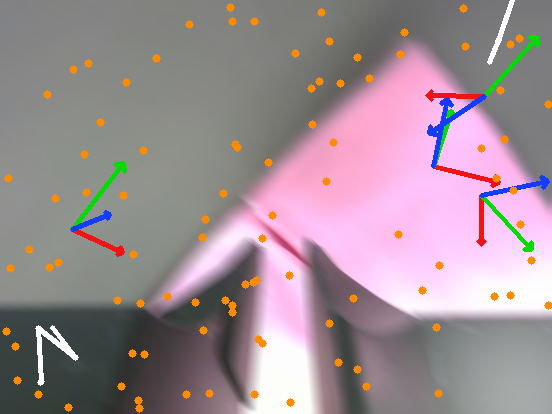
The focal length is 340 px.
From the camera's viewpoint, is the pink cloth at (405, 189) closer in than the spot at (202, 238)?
Yes
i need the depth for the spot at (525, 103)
15 cm
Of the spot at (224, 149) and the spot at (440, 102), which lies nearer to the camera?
The spot at (440, 102)
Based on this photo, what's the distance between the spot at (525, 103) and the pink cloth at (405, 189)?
7 cm
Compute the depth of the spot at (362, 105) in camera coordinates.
16 cm
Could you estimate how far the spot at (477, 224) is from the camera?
17 cm
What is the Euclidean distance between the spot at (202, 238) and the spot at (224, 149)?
5 cm
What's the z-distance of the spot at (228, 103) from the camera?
17 cm
